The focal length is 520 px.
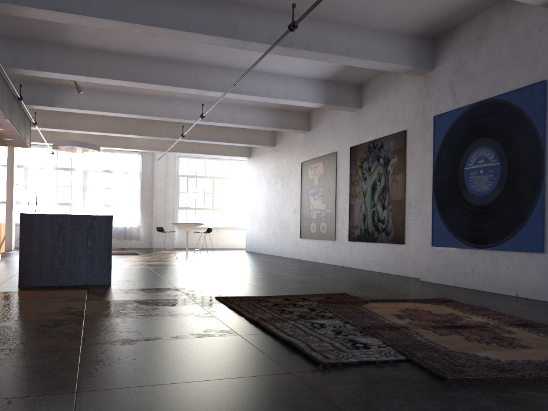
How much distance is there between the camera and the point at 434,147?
329 inches

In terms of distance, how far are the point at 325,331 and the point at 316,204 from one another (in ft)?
31.2

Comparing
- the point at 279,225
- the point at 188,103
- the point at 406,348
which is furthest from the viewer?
the point at 279,225

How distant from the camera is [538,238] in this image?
625 cm

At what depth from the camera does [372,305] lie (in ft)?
17.8

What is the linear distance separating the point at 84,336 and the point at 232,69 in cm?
752

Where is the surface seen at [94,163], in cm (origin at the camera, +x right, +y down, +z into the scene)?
(-683, -160, 2044)

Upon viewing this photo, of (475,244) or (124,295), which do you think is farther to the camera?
(475,244)

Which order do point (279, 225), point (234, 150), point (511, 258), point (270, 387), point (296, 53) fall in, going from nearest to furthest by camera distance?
point (270, 387) < point (511, 258) < point (296, 53) < point (279, 225) < point (234, 150)

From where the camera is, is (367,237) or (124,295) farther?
(367,237)

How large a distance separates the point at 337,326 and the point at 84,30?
6.91 metres

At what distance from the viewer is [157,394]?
8.25 feet

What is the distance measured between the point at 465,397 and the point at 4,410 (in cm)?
210

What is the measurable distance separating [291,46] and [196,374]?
19.3 feet

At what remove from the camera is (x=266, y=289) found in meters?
6.99

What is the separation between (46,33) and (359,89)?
609cm

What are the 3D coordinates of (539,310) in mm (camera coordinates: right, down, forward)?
(2794, 1108, 5332)

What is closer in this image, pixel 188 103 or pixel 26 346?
pixel 26 346

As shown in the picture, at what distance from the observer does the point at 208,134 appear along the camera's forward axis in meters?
16.1

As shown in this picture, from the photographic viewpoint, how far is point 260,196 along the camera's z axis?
18194 millimetres

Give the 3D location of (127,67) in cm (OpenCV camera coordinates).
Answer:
(-267, -252, 980)

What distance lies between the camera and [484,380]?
2762 millimetres

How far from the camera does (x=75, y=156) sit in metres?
20.3
